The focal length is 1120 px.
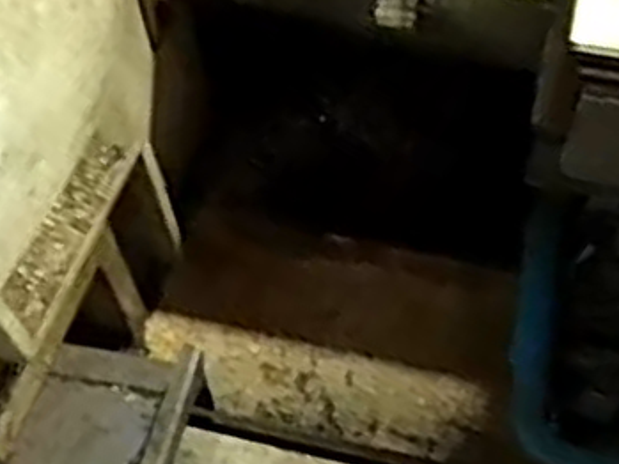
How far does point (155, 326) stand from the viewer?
83.9cm

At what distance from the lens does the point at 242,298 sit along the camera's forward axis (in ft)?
2.857

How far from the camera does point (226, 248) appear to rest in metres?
0.877

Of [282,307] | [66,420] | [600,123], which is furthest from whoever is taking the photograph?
[282,307]

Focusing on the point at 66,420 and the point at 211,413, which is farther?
the point at 211,413

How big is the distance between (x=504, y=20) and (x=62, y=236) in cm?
31.2

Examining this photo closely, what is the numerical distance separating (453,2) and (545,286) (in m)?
0.191

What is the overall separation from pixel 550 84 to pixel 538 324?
8.12 inches

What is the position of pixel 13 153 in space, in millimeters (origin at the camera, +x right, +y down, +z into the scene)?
(-152, -40, 573)

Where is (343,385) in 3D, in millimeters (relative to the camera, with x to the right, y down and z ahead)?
(24, 111, 808)

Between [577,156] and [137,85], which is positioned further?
[137,85]

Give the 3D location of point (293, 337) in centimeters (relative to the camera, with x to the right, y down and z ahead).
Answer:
(-1.2, 8.0, 84.0)

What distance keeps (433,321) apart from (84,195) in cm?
32.8

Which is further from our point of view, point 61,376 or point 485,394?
point 485,394

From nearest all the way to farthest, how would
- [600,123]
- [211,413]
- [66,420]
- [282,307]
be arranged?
[600,123]
[66,420]
[211,413]
[282,307]

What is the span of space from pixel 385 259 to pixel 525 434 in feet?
0.803

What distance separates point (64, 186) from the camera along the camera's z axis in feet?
2.073

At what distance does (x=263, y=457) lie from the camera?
2.235 feet

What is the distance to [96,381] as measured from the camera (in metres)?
0.676

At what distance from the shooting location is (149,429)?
65.6 cm

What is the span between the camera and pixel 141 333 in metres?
0.821

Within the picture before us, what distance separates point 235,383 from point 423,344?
0.151 meters

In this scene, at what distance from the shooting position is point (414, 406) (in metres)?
0.803
